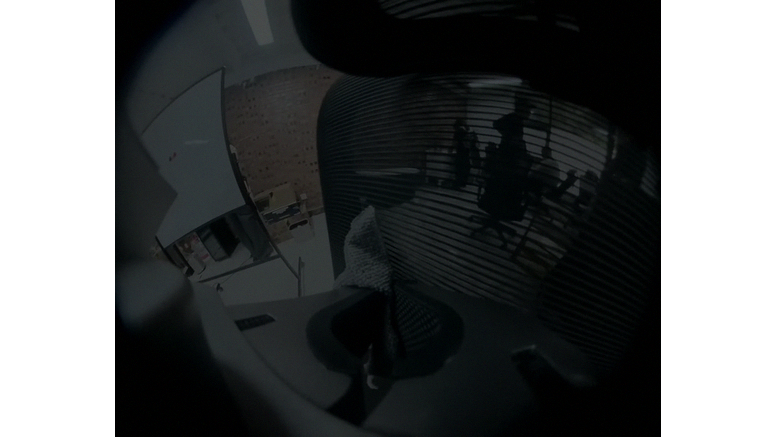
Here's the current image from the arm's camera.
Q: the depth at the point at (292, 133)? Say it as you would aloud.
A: one hundred thirty-six centimetres
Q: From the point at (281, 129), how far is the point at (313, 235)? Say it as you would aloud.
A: one hundred fifty-six centimetres
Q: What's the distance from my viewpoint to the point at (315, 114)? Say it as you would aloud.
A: one hundred forty-one centimetres
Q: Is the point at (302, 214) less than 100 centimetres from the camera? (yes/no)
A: no
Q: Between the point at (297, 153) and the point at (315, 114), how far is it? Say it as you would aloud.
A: sixty-one centimetres
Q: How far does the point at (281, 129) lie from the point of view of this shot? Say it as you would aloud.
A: one hundred twenty-six centimetres
